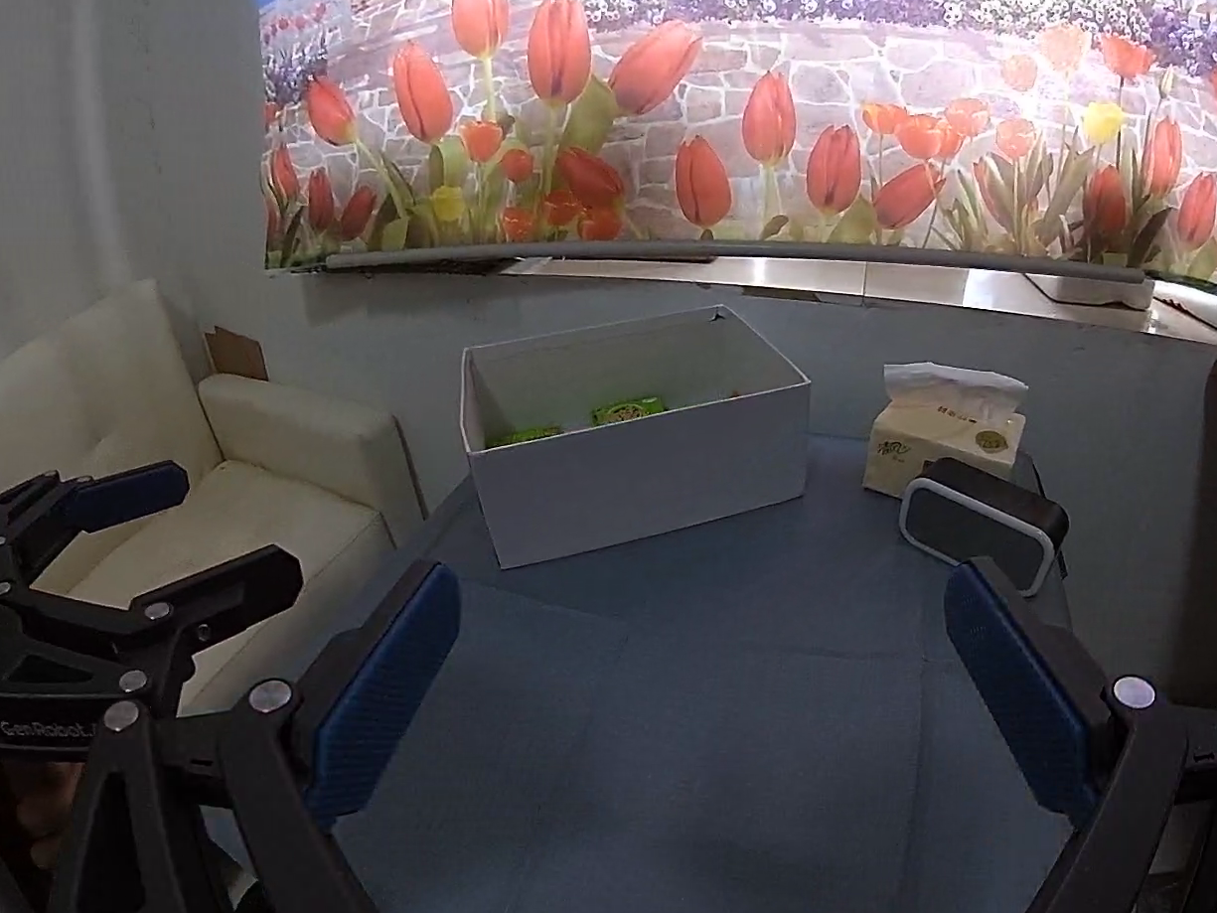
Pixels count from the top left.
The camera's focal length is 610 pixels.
The white box at (726,447): how wide, in inches? -> 10.9 inches
How far off is the cream tissue pack at (942,410) from the white box at (726,447), in inches? -> 7.8 inches
